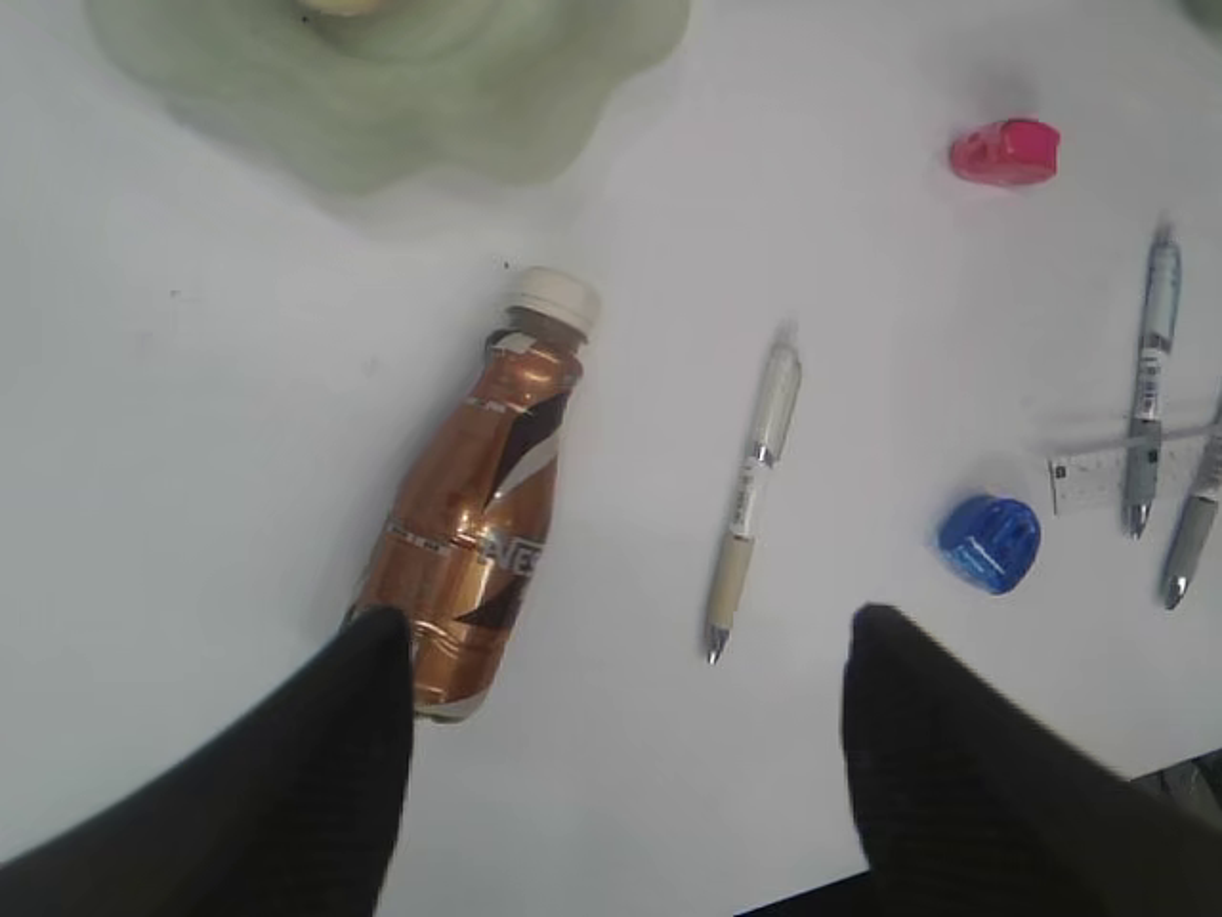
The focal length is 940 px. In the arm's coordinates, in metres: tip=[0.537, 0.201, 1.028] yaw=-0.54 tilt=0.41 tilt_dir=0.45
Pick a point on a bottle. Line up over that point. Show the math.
Bottle: pixel (464, 535)
Going straight down, the gripper lands at: (482, 500)
Error right in the picture ≈ -0.006 m
Error up in the picture ≈ -0.011 m
Picture right, in the arm's axes = (cos(yaw), sin(yaw)) = (cos(-0.54), sin(-0.54)) = (0.858, -0.514)
Picture up, in the arm's axes = (-sin(yaw), cos(yaw)) = (0.514, 0.858)
Move = error right · picture right + error up · picture up = -0.006 · (0.858, -0.514) + (-0.011) · (0.514, 0.858) = (-0.011, -0.006) m
Goal = tip + move = (0.537, 0.201) + (-0.011, -0.006) = (0.526, 0.195) m
Distance to move = √((-0.011)² + (-0.006)²) = 0.013 m
Lined up already (within 0.02 m)? 0.013 < 0.02, so yes
